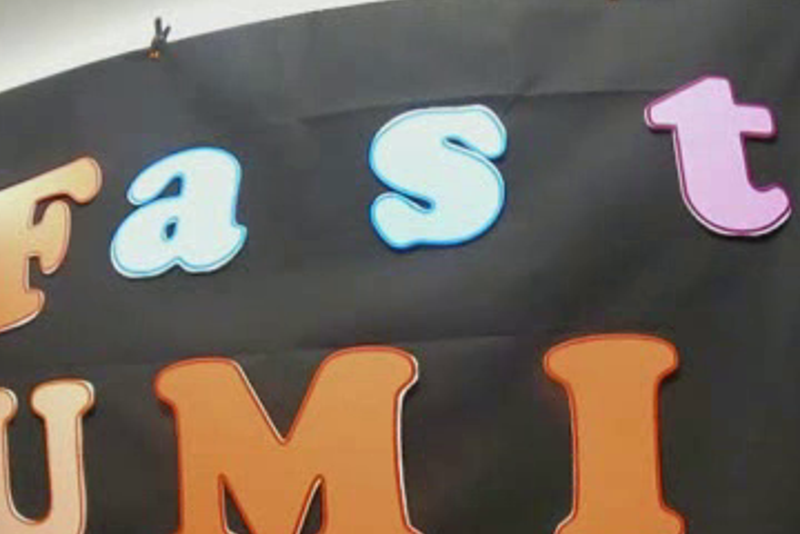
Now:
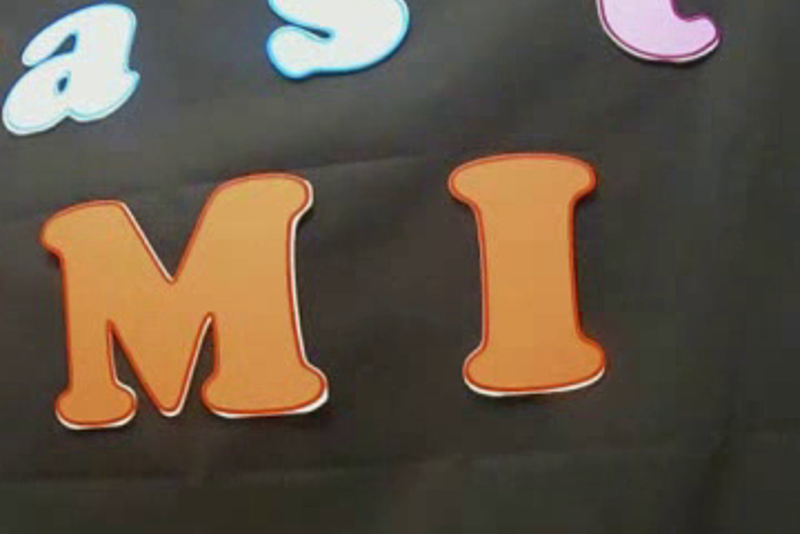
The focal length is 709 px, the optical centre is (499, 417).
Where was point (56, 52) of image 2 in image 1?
[162, 193]
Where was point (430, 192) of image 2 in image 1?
[526, 370]
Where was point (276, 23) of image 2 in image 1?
[379, 188]
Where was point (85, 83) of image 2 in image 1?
[193, 232]
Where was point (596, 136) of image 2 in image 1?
[678, 314]
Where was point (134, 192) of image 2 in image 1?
[246, 351]
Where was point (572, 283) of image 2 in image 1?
[655, 457]
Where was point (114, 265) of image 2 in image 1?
[226, 421]
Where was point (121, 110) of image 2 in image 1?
[229, 265]
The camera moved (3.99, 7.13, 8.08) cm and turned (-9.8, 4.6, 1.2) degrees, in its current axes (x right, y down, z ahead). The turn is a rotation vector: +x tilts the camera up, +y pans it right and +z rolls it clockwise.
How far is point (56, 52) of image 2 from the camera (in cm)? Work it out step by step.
Same point in image 1: (162, 193)
Lens distortion: too large to triangulate
Depth by eye ≈ 69.8 cm
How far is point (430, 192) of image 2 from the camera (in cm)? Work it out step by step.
Same point in image 1: (526, 370)
Lens distortion: too large to triangulate
Depth by eye ≈ 75.3 cm
